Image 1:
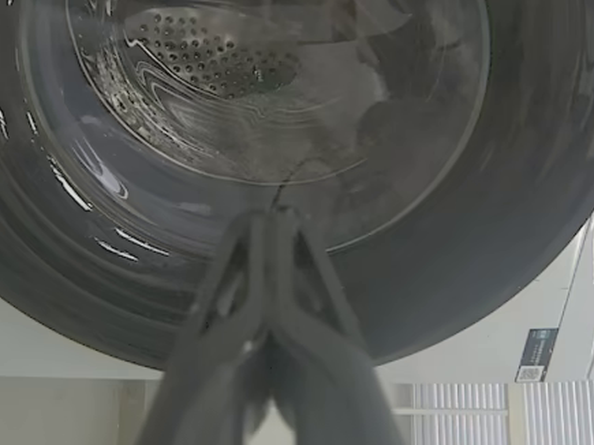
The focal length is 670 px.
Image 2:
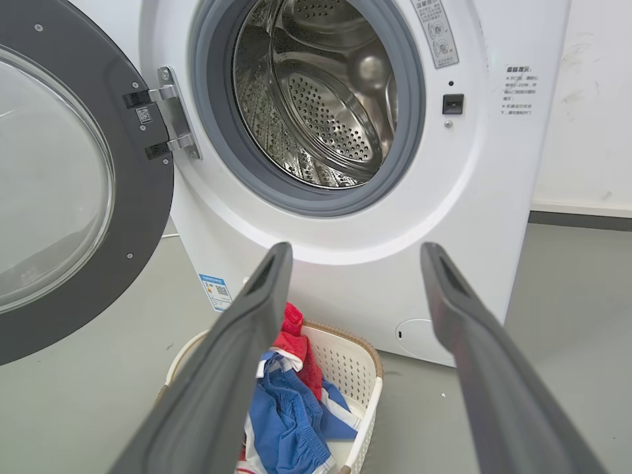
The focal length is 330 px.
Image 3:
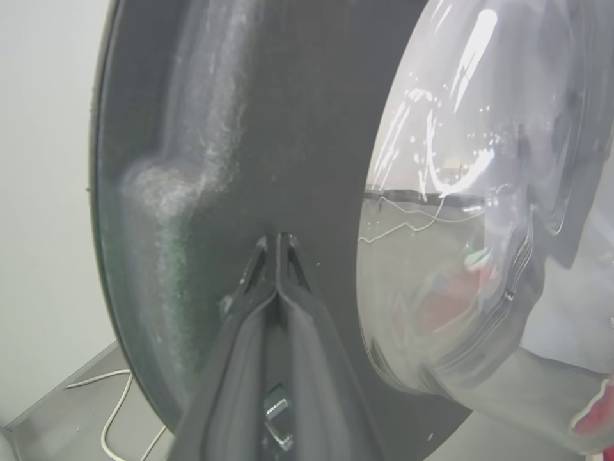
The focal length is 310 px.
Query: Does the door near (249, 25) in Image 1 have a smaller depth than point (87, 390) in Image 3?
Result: yes
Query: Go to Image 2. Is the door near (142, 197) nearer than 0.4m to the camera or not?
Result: no
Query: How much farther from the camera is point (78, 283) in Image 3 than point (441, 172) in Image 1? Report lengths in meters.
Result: 0.164m
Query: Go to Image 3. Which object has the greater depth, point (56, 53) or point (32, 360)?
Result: point (32, 360)
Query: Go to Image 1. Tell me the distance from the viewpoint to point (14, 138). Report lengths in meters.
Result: 0.447m
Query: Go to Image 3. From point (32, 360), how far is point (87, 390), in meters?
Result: 0.195m
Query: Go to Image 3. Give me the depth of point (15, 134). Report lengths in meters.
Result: 0.469m
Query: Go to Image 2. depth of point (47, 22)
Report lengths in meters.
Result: 0.395m
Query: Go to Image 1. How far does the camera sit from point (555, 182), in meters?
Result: 0.442m
